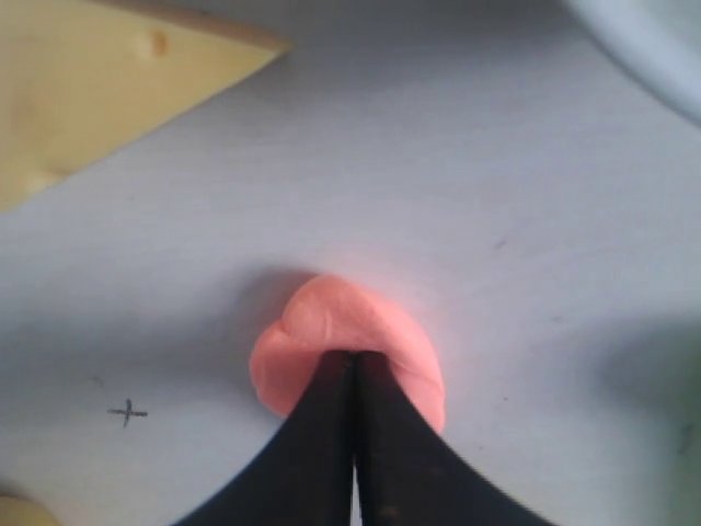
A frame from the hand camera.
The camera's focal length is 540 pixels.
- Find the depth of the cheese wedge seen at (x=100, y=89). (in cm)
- 8.4 centimeters
